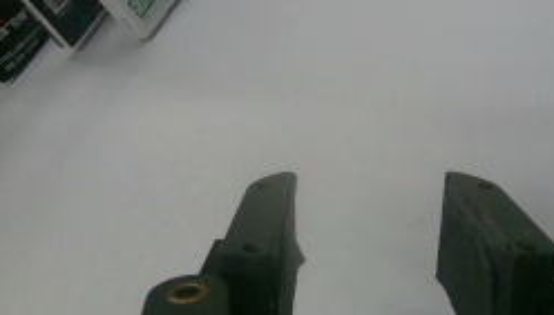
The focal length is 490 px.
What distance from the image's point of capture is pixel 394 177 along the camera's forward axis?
0.588 ft

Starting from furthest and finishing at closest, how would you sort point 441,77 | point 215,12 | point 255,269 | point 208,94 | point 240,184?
1. point 215,12
2. point 208,94
3. point 240,184
4. point 441,77
5. point 255,269

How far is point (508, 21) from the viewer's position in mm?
196

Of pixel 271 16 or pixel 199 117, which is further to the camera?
pixel 271 16

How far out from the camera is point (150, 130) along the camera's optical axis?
0.939 feet

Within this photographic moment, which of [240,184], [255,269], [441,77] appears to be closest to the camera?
[255,269]

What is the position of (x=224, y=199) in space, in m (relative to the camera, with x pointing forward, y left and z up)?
(0.220, 0.023, -0.019)

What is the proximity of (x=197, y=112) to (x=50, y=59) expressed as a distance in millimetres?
231

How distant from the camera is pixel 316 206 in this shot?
191mm

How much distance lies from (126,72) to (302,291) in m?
0.234

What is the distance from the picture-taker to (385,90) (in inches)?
8.25

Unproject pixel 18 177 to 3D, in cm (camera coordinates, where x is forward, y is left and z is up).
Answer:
(33.5, 16.8, -1.4)

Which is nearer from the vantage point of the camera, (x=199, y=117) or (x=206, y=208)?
(x=206, y=208)

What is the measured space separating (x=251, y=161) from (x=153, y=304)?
0.522ft

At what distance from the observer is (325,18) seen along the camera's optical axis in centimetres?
26.6

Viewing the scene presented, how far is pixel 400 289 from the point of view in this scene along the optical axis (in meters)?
0.152

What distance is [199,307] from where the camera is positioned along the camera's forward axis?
0.068m

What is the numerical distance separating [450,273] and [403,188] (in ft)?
0.273

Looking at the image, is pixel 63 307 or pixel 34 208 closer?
pixel 63 307

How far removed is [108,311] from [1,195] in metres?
0.163

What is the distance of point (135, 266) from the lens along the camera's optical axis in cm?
22.4

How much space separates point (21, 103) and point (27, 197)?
0.130m

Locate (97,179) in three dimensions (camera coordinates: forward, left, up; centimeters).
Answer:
(28.4, 10.0, -1.3)
